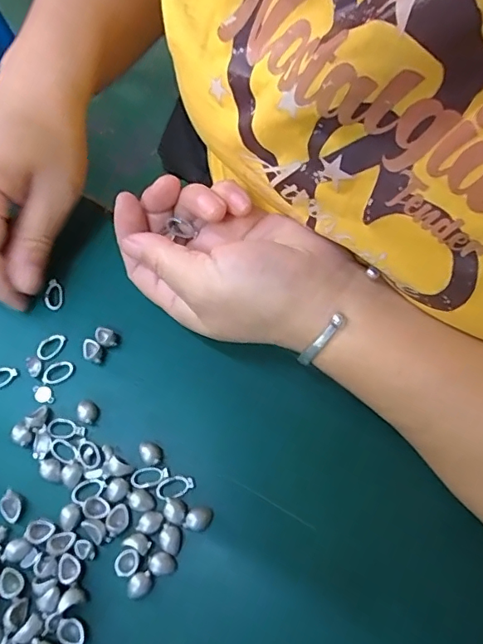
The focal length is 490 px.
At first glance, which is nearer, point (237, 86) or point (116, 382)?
point (237, 86)

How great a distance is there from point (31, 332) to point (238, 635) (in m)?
0.18

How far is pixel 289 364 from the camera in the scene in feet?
0.82

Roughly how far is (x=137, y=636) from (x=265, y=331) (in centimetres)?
14.4

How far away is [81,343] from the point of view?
27.0 centimetres

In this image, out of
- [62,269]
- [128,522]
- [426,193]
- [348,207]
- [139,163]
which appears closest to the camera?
[426,193]

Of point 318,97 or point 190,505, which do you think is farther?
point 190,505

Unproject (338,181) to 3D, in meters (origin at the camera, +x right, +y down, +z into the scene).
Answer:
(0.039, -0.057, 0.200)

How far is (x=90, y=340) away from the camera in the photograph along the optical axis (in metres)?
0.27

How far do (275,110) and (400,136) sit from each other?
0.05 m

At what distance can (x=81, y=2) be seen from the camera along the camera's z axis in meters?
0.28

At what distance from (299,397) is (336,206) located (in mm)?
95

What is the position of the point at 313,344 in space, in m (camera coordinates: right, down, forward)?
(0.032, 0.010, 0.220)

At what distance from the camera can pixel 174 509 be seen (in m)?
0.23

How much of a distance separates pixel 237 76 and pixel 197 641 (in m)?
0.24

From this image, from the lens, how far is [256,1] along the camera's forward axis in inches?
7.71

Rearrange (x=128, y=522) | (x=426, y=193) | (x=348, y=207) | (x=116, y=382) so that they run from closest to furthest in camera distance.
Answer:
(x=426, y=193) < (x=348, y=207) < (x=128, y=522) < (x=116, y=382)

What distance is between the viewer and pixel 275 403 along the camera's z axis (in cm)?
24.6

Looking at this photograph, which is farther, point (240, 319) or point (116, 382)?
point (116, 382)

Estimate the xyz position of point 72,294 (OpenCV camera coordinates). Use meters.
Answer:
(-0.097, -0.016, 0.281)

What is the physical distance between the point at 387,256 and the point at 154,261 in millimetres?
106

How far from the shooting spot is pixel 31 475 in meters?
0.24

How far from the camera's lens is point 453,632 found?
0.20 meters
